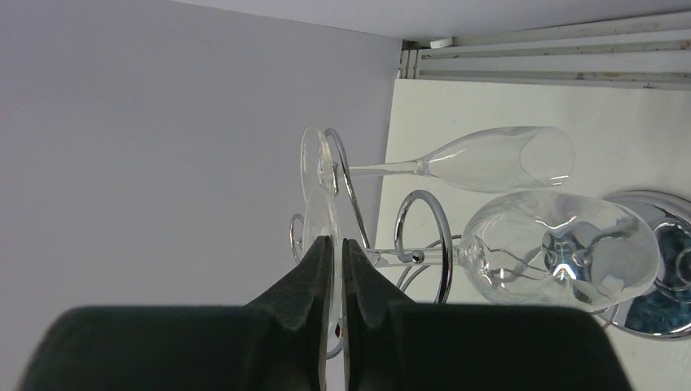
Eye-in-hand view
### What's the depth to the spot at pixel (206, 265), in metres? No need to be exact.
0.72 m

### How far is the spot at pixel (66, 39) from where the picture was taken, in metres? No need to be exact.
0.53 m

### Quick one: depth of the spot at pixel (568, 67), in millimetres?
437 mm

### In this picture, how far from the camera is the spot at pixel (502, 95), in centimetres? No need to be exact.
51 cm

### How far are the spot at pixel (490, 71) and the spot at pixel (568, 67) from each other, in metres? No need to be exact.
0.13 m

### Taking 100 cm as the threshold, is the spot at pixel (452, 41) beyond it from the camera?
no

